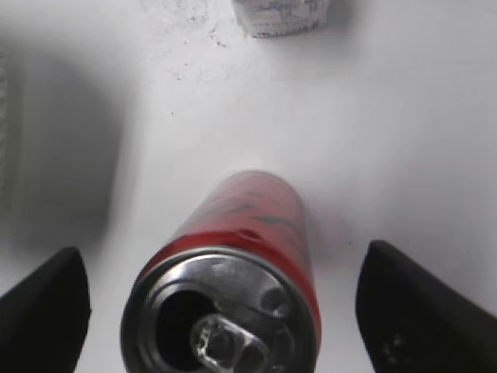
Depth aside, aligning with the can seen at 221,326 needs a move of 0.1 centimetres left and 1.0 centimetres down.
